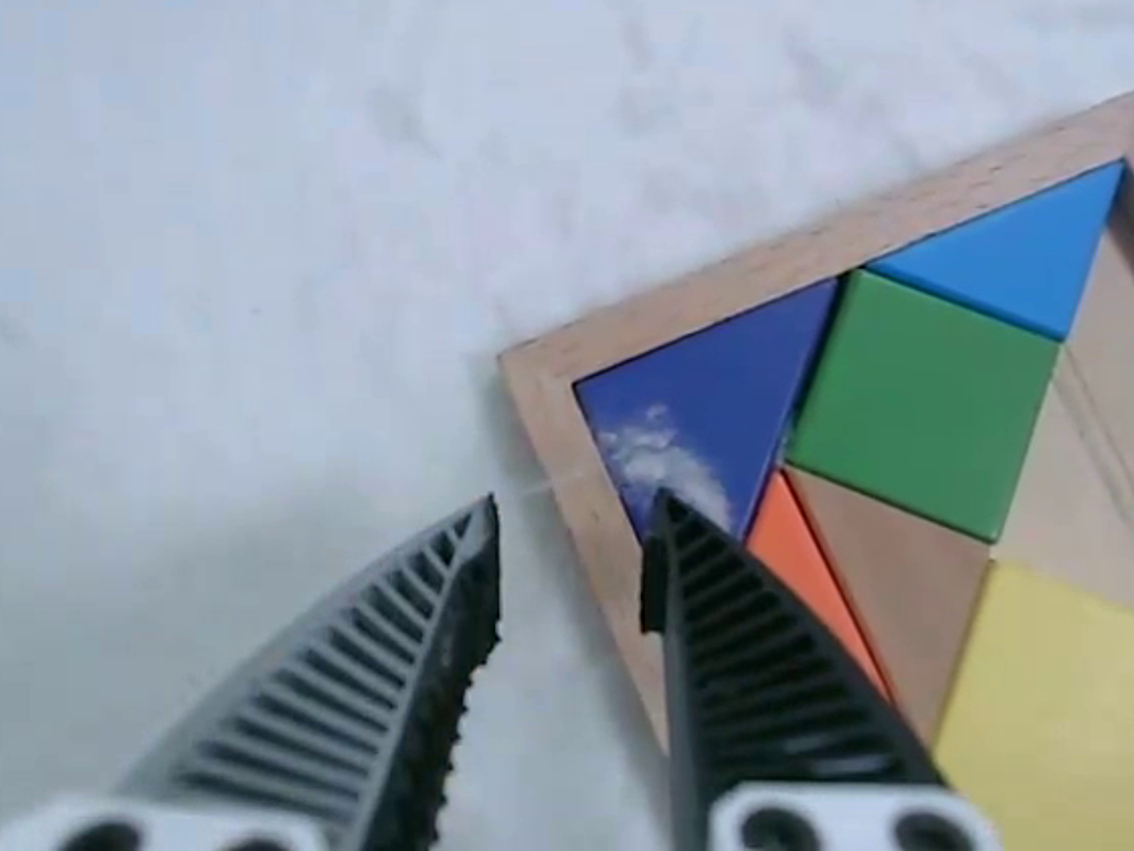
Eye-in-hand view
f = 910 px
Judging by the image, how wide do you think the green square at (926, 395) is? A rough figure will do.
approximately 0.03 metres

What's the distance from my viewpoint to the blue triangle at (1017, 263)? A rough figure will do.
approximately 0.15 metres

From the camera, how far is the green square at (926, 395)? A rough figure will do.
approximately 0.15 metres

